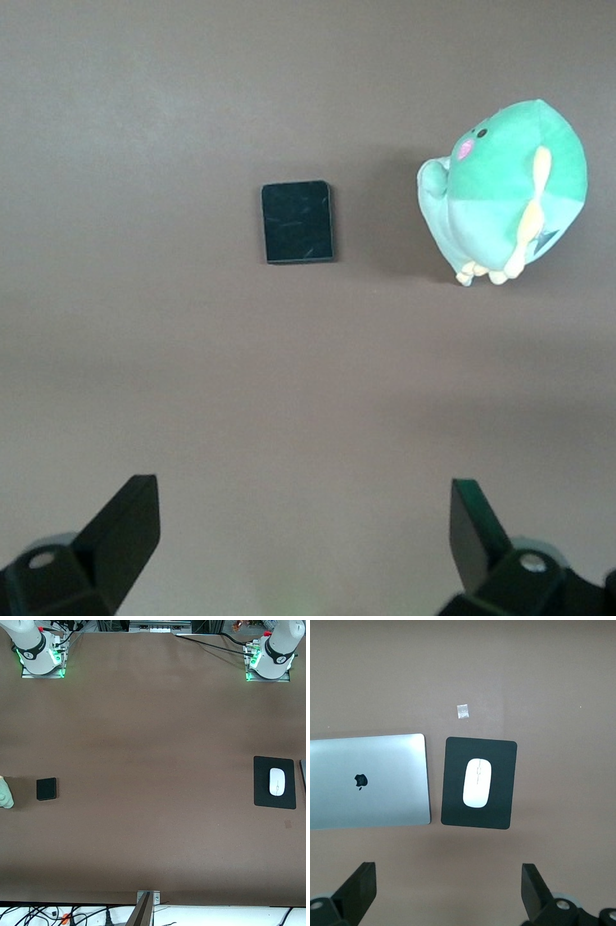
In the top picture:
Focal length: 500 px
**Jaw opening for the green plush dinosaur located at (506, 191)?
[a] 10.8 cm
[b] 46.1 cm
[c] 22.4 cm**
a

